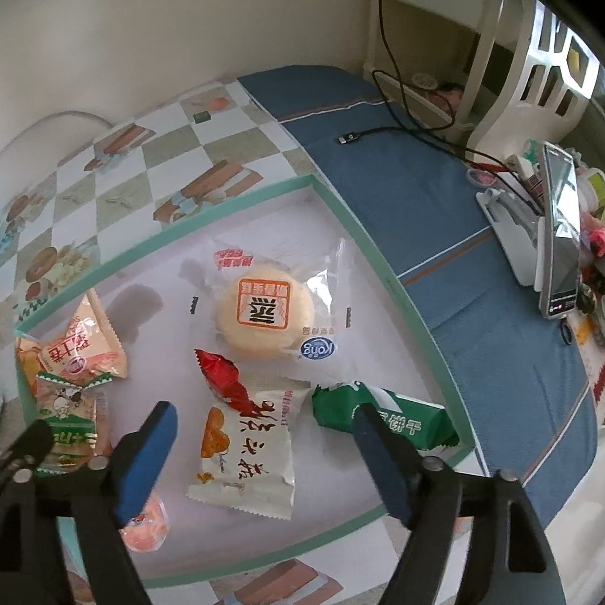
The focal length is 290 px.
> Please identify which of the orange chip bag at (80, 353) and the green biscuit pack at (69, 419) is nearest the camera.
The green biscuit pack
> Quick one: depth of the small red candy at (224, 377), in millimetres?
151 mm
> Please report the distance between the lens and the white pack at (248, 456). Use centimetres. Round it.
15 cm
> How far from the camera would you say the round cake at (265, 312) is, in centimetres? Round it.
15 cm
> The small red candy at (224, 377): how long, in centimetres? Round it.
4 cm
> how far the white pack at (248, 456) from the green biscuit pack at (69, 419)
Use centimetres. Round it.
11 cm
